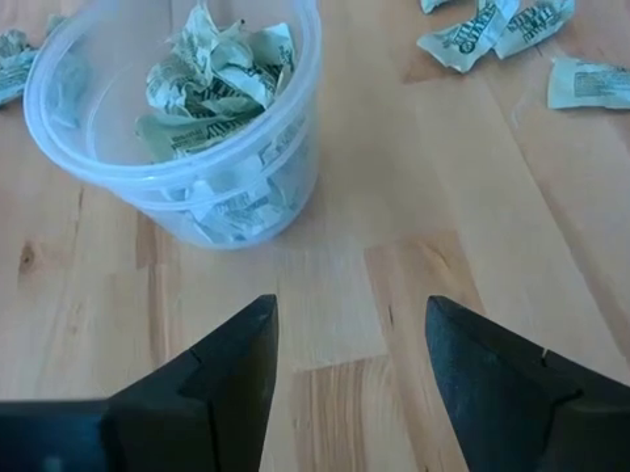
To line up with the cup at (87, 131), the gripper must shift left.
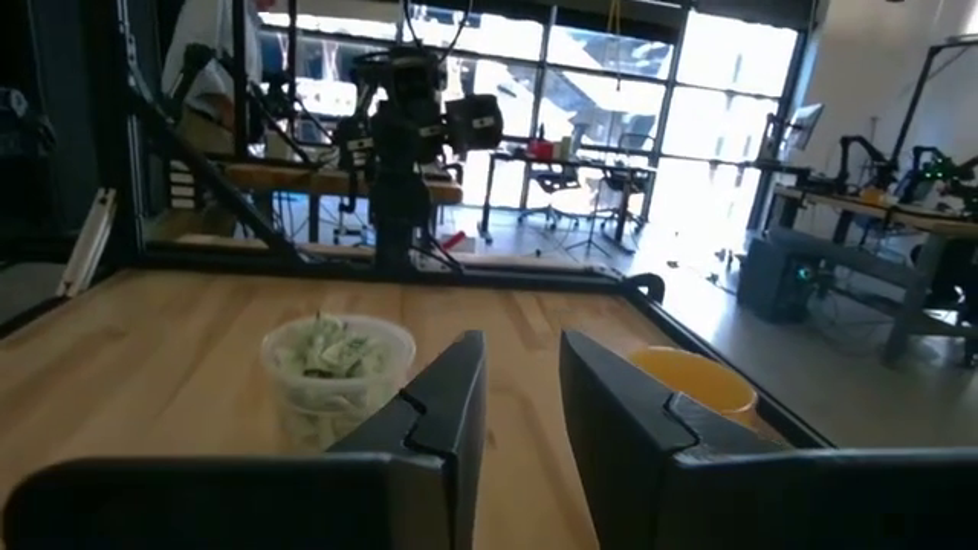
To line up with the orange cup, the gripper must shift right.
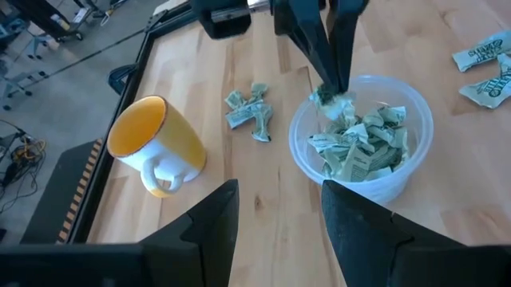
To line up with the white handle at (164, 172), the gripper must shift left.
